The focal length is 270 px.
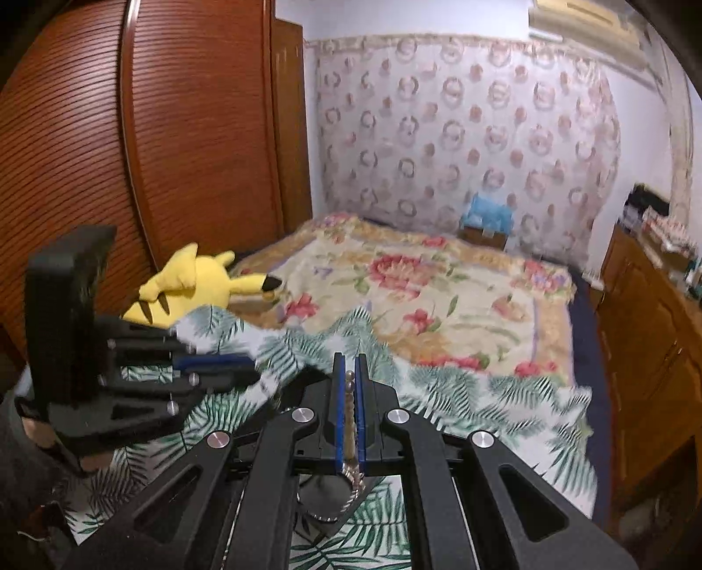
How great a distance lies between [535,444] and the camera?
0.222 m

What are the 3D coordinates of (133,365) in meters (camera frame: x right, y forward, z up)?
(-0.158, 0.147, -0.051)

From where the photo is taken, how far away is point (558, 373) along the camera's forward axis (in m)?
0.597

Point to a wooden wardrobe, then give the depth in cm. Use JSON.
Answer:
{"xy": [145, 145], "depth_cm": 61.6}

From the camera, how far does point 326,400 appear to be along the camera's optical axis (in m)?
0.091

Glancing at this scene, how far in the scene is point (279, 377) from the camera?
0.336 m

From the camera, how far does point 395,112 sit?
1.594 m

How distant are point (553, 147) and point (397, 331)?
1.628m

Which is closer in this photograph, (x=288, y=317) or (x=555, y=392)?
(x=555, y=392)

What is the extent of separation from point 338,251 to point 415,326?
57.7 cm

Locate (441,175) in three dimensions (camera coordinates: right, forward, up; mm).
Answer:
(651, 1706, 856)

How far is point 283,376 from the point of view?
336mm

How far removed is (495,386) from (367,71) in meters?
2.101

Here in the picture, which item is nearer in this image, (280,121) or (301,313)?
(301,313)

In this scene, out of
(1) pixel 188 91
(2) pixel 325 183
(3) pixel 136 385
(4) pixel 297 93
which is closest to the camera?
(3) pixel 136 385

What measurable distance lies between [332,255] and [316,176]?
1.353 meters

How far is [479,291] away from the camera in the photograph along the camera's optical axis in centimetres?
94.8

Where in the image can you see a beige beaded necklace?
[349, 394]

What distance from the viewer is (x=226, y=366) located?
0.167 meters
